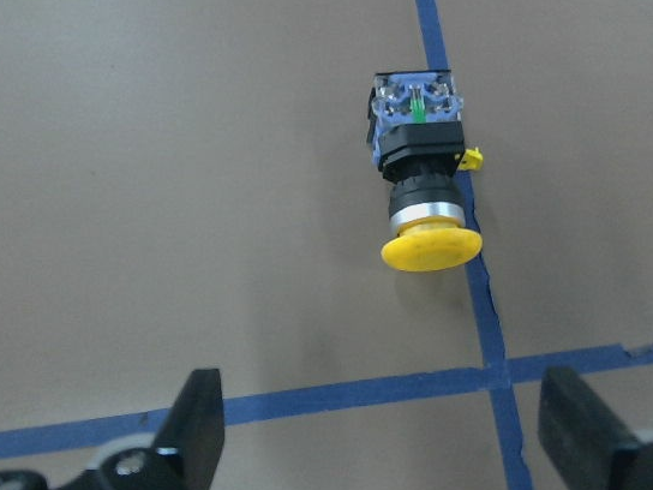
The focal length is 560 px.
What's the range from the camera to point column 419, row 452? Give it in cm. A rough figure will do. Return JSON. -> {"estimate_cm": 21}
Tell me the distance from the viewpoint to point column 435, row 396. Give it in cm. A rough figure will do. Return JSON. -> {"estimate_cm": 22}
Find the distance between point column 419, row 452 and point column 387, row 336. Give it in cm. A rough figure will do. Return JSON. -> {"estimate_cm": 5}
